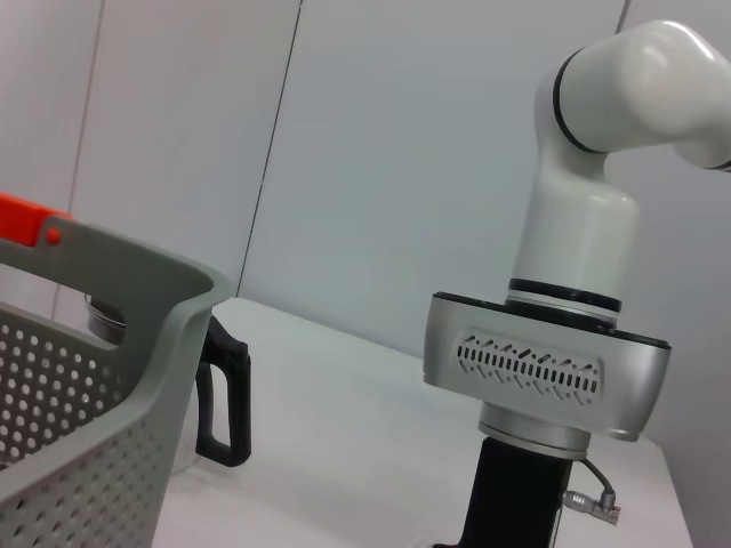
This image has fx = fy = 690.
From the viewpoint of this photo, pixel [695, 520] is 85.4 cm away.
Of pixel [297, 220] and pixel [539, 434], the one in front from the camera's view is pixel [539, 434].
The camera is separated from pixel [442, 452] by 66.3 cm.
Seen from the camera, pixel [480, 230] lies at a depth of 86.9 cm.
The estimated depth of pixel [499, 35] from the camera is 82.5 cm.
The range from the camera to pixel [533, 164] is 83.8 cm.
